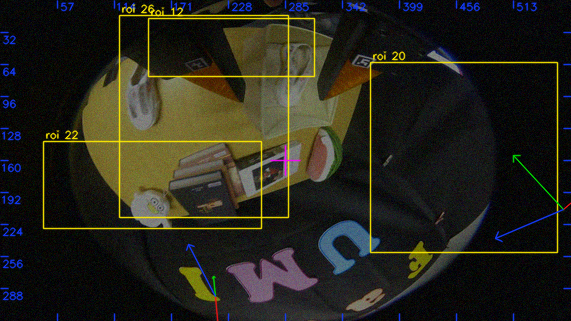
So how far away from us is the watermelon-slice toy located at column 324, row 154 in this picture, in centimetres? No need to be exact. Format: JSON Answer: {"result_cm": 65}
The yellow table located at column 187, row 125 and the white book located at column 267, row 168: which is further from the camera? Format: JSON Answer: {"result": "white book"}
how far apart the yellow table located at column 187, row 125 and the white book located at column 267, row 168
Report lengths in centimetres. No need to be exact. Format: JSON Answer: {"result_cm": 32}
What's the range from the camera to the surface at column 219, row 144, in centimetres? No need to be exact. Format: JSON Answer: {"result_cm": 42}
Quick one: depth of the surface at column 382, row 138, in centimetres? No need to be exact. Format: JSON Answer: {"result_cm": 92}
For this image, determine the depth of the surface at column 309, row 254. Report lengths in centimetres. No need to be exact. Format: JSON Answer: {"result_cm": 53}
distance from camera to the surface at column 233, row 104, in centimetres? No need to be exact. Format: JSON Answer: {"result_cm": 37}
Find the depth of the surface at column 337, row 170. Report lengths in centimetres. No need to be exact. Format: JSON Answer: {"result_cm": 98}
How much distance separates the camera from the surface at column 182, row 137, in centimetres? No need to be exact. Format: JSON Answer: {"result_cm": 35}
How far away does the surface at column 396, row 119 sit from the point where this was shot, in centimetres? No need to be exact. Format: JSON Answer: {"result_cm": 79}
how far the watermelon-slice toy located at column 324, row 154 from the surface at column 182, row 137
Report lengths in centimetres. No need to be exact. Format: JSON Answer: {"result_cm": 57}
